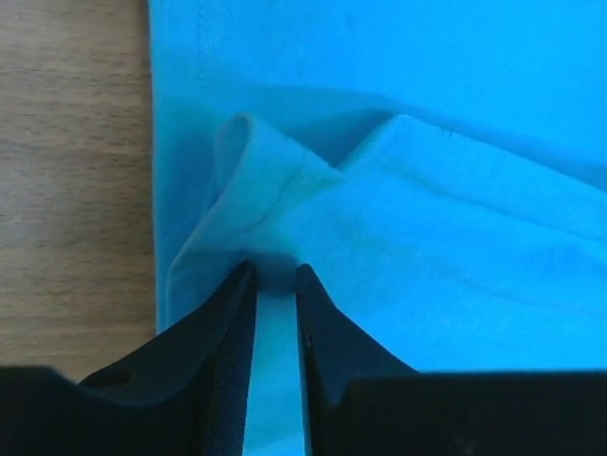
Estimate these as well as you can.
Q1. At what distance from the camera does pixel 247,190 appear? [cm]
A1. ~13.3 cm

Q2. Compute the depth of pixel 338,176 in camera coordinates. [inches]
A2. ~5.6 in

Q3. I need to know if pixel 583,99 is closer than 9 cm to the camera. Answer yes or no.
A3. no

